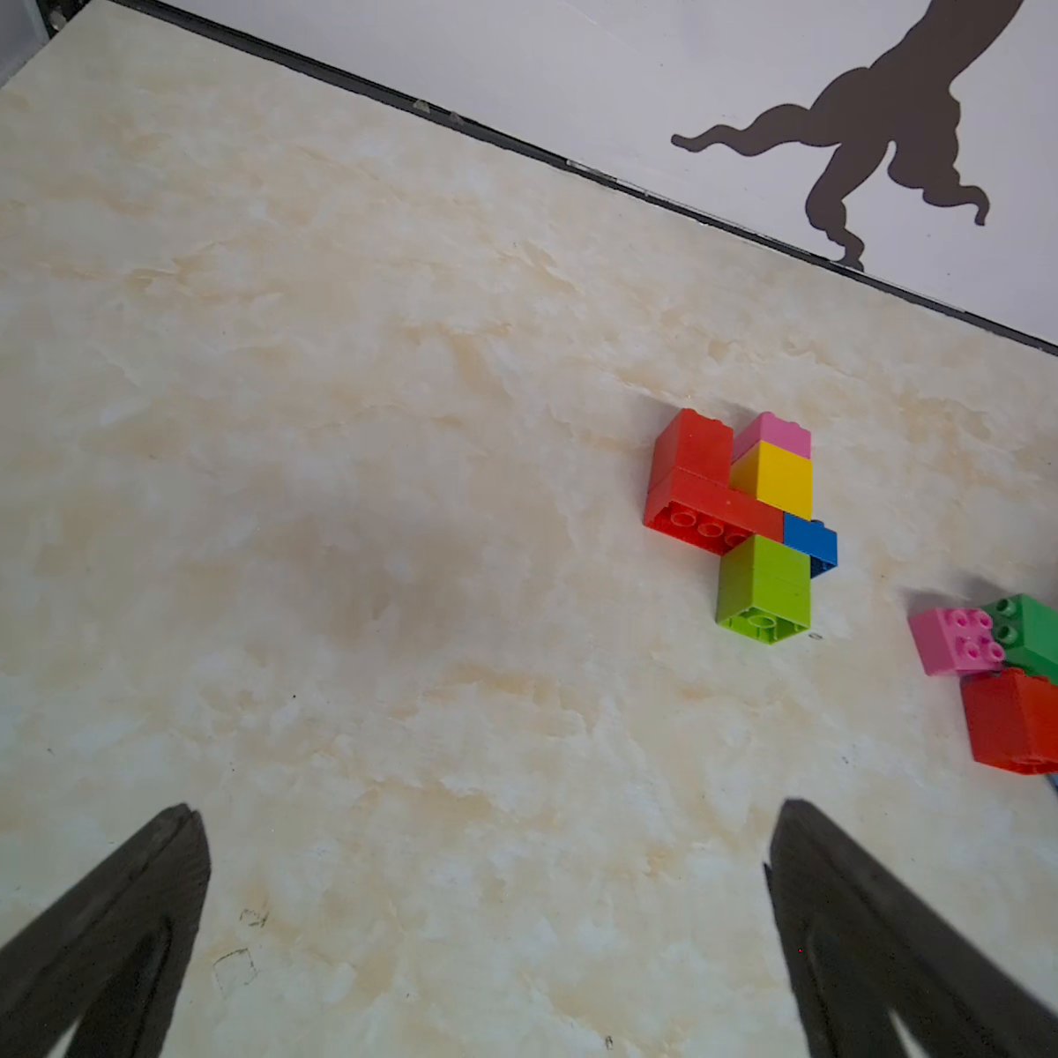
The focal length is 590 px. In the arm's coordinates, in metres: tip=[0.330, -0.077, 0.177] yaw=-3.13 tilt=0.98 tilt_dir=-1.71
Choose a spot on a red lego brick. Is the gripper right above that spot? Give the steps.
Red lego brick: pixel (1022, 725)
Where the gripper would land: (390, 848)
Gap right in the picture ~ 0.305 m
Gap up in the picture ~ 0.048 m
Picture right, in the arm's axes = (cos(yaw), sin(yaw)) = (cos(-3.13), sin(-3.13)) = (-1.000, -0.012)
Picture up, in the arm's axes = (-sin(yaw), cos(yaw)) = (0.012, -1.000)
Move = gap right * picture right + gap up * picture up = 0.305 * (-1.000, -0.012) + 0.048 * (0.012, -1.000) = (-0.304, -0.052) m
Goal = tip + move = (0.330, -0.077) + (-0.304, -0.052) = (0.026, -0.129) m
Length of the move = sqrt((-0.304)**2 + (-0.052)**2) = 0.308 m
Lined up (within 0.02 m)? 0.308 >= 0.02, so no
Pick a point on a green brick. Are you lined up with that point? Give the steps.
Green brick: pixel (763, 570)
Where the gripper would land: (390, 848)
Gap right in the picture ~ 0.175 m
Gap up in the picture ~ 0.114 m
Picture right, in the arm's axes = (cos(yaw), sin(yaw)) = (cos(-3.13), sin(-3.13)) = (-1.000, -0.012)
Picture up, in the arm's axes = (-sin(yaw), cos(yaw)) = (0.012, -1.000)
Move = gap right * picture right + gap up * picture up = 0.175 * (-1.000, -0.012) + 0.114 * (0.012, -1.000) = (-0.174, -0.116) m
Goal = tip + move = (0.330, -0.077) + (-0.174, -0.116) = (0.156, -0.193) m
Length of the move = sqrt((-0.174)**2 + (-0.116)**2) = 0.209 m
Lined up (within 0.02 m)? 0.209 >= 0.02, so no
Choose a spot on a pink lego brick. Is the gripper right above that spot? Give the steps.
Pink lego brick: pixel (957, 644)
Where the gripper would land: (390, 848)
Gap right in the picture ~ 0.293 m
Gap up in the picture ~ 0.089 m
Picture right, in the arm's axes = (cos(yaw), sin(yaw)) = (cos(-3.13), sin(-3.13)) = (-1.000, -0.012)
Picture up, in the arm's axes = (-sin(yaw), cos(yaw)) = (0.012, -1.000)
Move = gap right * picture right + gap up * picture up = 0.293 * (-1.000, -0.012) + 0.089 * (0.012, -1.000) = (-0.292, -0.093) m
Goal = tip + move = (0.330, -0.077) + (-0.292, -0.093) = (0.038, -0.170) m
Length of the move = sqrt((-0.292)**2 + (-0.093)**2) = 0.306 m
Lined up (within 0.02 m)? 0.306 >= 0.02, so no
